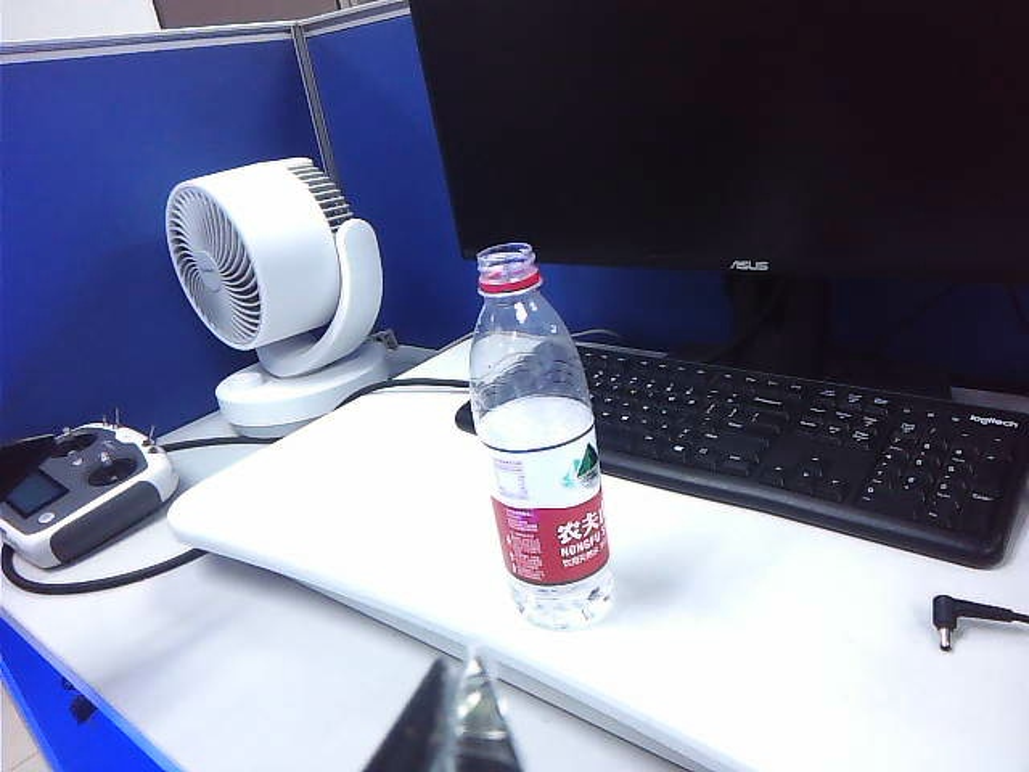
Relative to where the bottle is in the frame, is the fan up or down? up
The bottle is fixed. To meet it, should the fan go farther from the camera or closer to the camera? Reply with one of those two words. closer
Does the bottle come in wider than 5 inches? No.
Which horizontal direction in the frame leads the bottle to the fan? left
